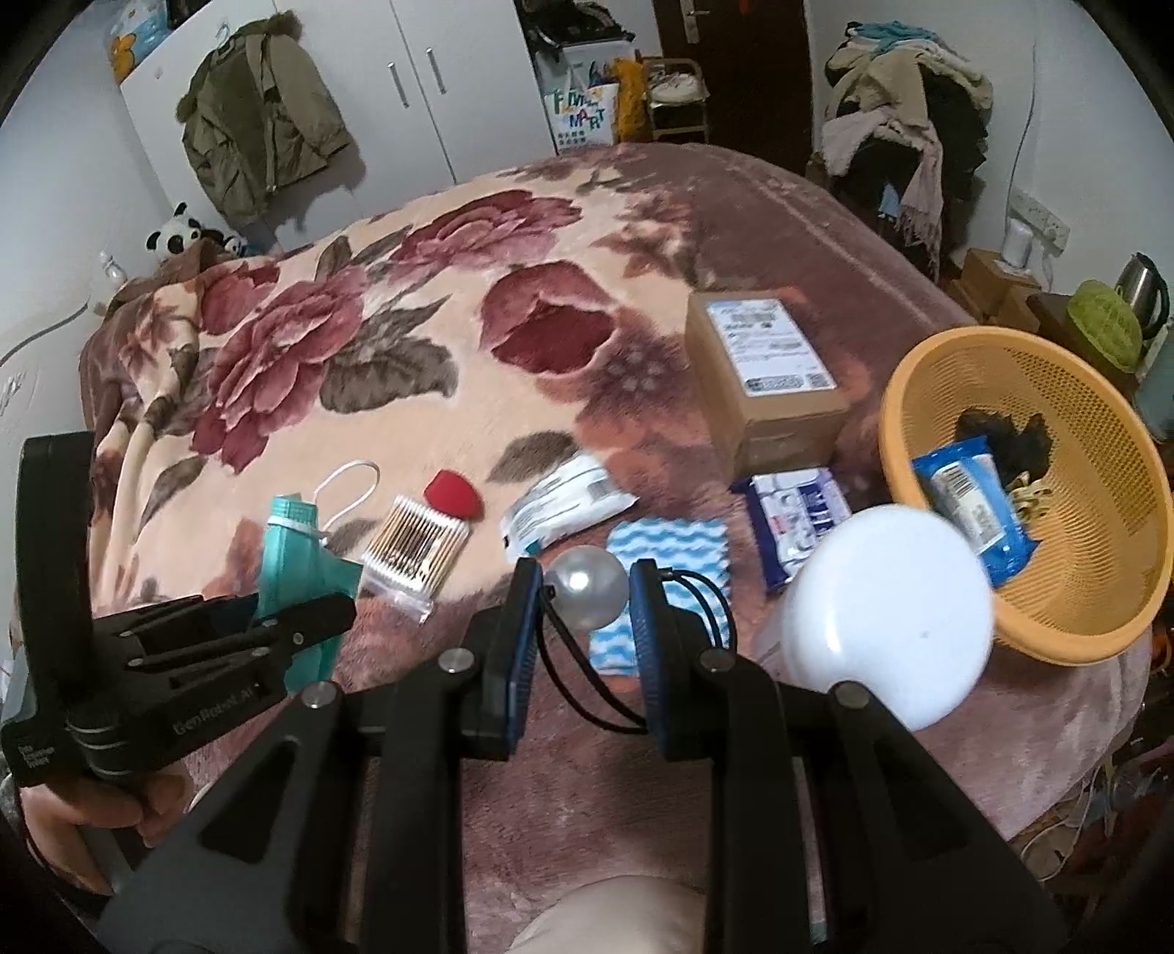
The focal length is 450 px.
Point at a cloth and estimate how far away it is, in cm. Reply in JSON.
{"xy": [672, 539], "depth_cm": 30.0}
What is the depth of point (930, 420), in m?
0.281
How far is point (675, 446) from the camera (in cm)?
37.8
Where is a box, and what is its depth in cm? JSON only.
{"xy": [767, 366], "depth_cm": 31.9}
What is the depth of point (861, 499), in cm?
31.1
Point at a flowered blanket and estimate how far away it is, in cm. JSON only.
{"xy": [309, 381], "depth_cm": 62.0}
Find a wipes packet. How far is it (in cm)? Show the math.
Position in the image: (566, 505)
Edge pixels: (500, 531), (609, 477)
Span in the image = √((609 - 500)² + (531 - 477)²) = 122 px
Actual span ≈ 9.5 cm
Depth = focal length × actual span / span in the image = 450 × 9.5 / 122 = 35.0 cm
